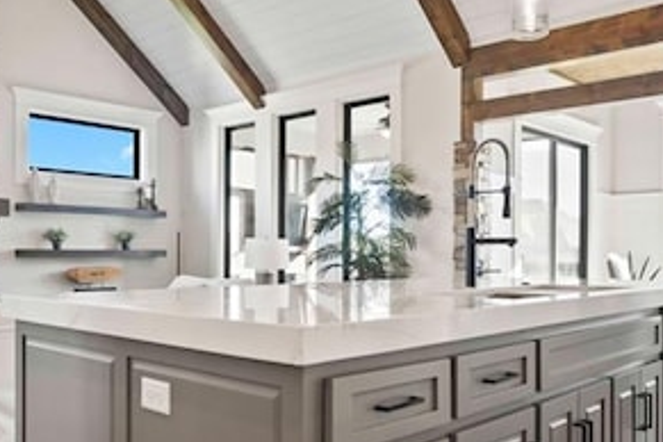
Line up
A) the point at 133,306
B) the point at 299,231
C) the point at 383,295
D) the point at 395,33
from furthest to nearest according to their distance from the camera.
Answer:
the point at 299,231, the point at 395,33, the point at 383,295, the point at 133,306

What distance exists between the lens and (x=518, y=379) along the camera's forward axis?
2.05 m

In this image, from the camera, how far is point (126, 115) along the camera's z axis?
28.3 ft

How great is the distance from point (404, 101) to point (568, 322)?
492 centimetres

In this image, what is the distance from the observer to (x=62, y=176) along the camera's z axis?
26.4 feet

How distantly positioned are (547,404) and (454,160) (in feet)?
15.0

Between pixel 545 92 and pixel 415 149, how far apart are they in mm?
1295

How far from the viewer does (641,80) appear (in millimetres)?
5969

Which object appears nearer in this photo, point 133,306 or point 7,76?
point 133,306

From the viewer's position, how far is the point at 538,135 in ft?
26.9

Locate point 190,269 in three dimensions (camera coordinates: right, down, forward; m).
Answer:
(-1.77, 0.61, 9.08)

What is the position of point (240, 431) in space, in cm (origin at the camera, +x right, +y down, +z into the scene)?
(-20, 45, 155)

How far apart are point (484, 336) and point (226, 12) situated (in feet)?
20.5

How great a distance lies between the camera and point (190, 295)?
2.27 m

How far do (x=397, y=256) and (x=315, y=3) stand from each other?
2.49 metres

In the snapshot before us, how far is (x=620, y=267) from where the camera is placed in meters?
7.22

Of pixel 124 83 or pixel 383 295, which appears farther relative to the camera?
pixel 124 83

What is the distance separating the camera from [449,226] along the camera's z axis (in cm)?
659

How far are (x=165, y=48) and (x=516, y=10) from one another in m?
5.79

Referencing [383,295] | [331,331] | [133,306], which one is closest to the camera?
[331,331]

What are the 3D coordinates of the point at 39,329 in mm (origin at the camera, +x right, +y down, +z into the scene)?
(-892, 331, 2217)

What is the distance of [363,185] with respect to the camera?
727 centimetres

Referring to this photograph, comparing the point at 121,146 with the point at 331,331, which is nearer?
the point at 331,331
